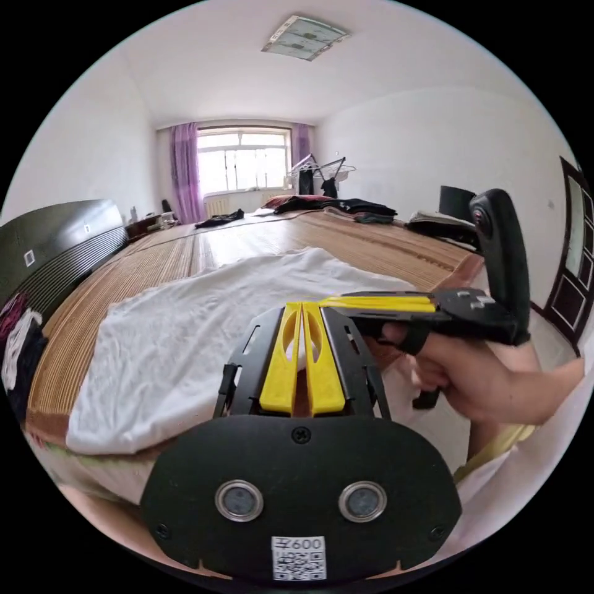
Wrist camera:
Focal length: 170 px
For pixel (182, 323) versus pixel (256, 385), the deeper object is pixel (182, 323).
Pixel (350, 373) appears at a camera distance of 7.4 cm.
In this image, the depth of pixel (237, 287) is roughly 38.3 cm.
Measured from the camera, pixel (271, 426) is 4.9 cm away.
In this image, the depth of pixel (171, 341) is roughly 24.0 cm.
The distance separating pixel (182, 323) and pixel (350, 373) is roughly 31.1 cm.
